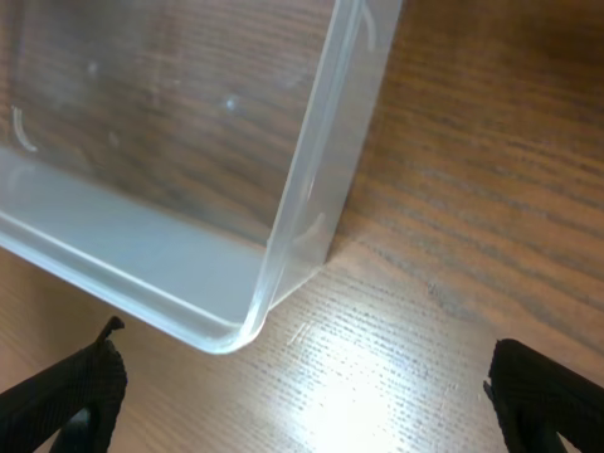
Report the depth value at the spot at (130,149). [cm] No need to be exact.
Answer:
28
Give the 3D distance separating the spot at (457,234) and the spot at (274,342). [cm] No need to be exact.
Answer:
13
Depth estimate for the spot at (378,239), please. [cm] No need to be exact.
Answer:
22
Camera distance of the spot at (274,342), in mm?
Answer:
251
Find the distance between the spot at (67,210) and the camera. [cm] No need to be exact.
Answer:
24
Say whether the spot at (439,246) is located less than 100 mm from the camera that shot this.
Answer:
no
